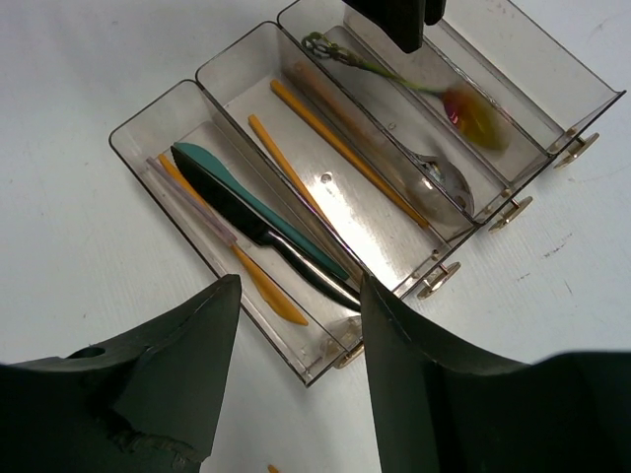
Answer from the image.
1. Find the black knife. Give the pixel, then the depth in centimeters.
(286, 251), 32 centimeters
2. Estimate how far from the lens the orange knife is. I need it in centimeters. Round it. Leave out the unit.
31
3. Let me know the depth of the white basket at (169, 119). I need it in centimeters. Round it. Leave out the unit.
Not in view.
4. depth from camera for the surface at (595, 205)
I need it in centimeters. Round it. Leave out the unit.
34
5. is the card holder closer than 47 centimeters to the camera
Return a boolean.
Not found.
